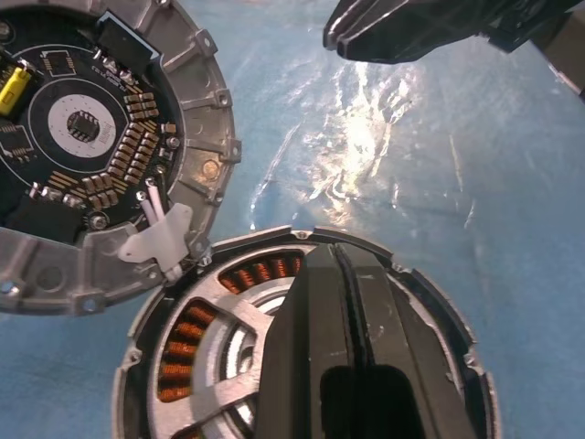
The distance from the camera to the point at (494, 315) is 15.7 cm.
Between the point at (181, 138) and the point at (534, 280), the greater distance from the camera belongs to the point at (534, 280).
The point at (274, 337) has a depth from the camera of 7.2 cm.
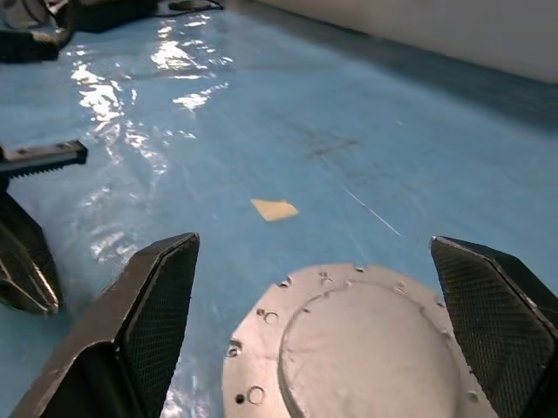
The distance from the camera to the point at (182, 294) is 8.7 cm.
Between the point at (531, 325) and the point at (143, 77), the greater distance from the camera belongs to the point at (143, 77).
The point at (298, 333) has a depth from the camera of 11.4 cm.
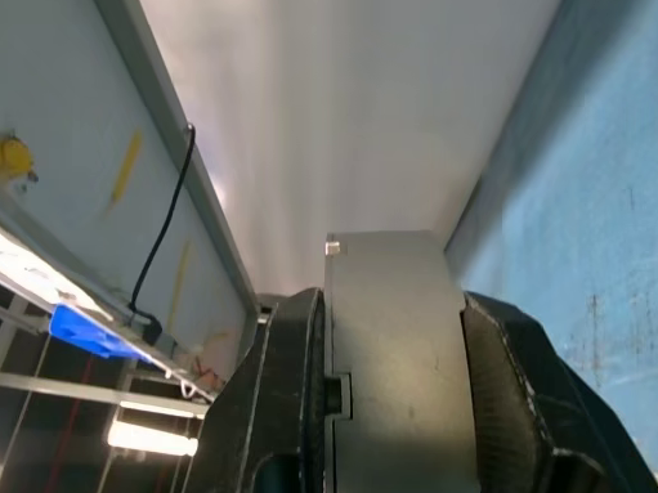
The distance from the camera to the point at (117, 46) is 51.5 cm.
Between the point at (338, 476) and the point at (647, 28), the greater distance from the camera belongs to the point at (647, 28).
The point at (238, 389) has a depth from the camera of 6.9 cm.
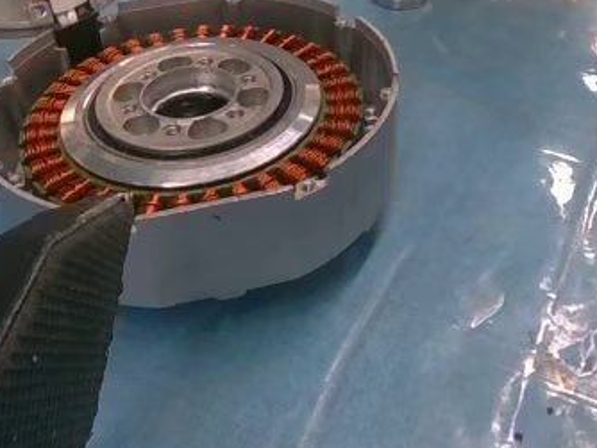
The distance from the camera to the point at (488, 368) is 14.2 cm.
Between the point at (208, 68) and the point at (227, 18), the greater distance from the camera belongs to the point at (227, 18).
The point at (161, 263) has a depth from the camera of 13.5 cm.
